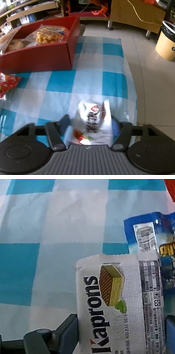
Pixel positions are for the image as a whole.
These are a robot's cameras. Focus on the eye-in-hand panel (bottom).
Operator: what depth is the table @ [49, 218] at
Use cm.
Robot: 21.1 cm.
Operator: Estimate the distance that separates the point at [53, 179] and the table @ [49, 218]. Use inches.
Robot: 2.0 in.
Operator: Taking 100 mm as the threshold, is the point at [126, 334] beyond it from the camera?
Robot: Yes.
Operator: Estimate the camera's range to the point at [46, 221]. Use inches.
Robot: 8.3 in.
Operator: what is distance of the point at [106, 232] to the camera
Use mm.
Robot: 195 mm.
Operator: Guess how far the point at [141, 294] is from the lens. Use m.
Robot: 0.142 m.
